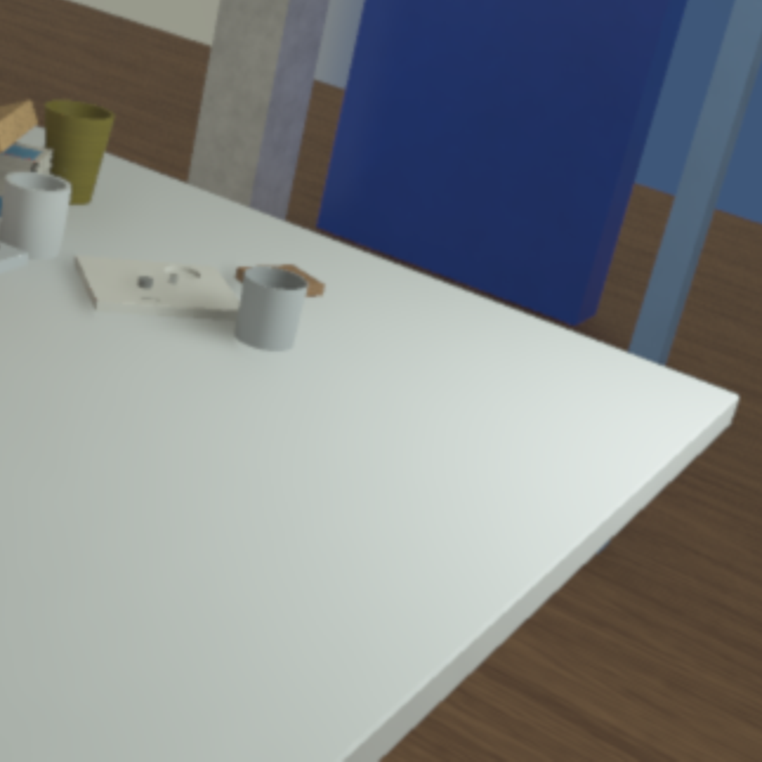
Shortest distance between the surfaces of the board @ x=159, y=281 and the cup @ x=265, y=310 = 11 mm
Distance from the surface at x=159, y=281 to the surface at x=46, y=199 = 117 mm
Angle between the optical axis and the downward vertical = 68°
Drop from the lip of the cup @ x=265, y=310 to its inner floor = 48 mm
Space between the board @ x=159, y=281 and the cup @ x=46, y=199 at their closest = 19 mm
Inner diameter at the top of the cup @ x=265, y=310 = 49 mm
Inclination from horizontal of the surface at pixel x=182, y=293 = 1°
